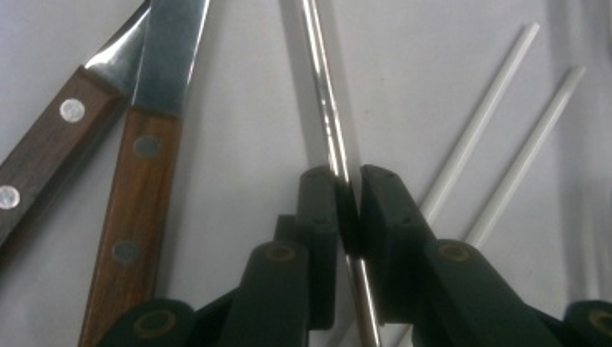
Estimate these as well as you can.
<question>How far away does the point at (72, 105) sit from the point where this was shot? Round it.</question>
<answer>9 cm</answer>
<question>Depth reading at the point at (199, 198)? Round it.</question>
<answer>11 cm</answer>
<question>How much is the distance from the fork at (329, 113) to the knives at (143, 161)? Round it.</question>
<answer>5 cm</answer>
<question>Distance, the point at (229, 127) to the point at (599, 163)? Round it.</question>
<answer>12 cm</answer>
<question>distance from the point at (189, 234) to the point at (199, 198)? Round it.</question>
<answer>1 cm</answer>
